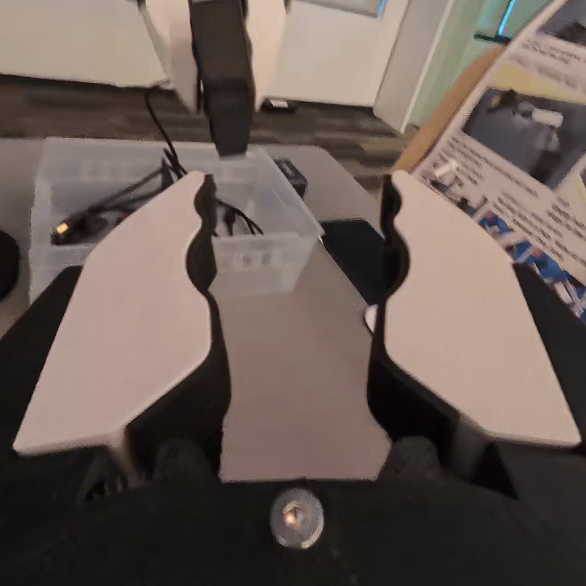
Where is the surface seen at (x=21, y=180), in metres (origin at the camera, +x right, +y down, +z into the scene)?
(-0.377, -0.168, 0.620)

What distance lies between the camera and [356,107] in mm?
3675

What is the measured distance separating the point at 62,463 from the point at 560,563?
5.9 centimetres

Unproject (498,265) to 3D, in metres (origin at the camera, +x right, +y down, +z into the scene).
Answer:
(0.042, -0.007, 0.091)

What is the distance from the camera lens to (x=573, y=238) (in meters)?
0.365

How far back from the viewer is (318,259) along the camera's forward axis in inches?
25.63

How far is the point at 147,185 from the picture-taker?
0.611 m

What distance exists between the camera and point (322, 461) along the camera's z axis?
0.436 metres

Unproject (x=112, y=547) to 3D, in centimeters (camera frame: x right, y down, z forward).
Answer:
(-1.9, 2.5, 5.5)

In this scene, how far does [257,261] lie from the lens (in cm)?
51.4

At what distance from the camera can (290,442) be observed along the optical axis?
44.2 cm

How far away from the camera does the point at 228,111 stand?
0.617 ft

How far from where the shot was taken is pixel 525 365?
0.244 ft
